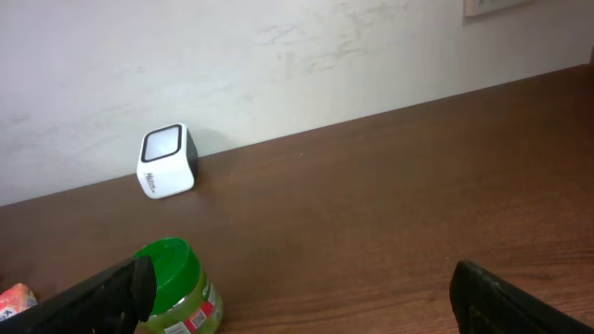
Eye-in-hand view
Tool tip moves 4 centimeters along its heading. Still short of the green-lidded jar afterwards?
yes

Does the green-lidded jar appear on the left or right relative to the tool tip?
left

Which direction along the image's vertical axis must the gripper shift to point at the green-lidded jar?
down

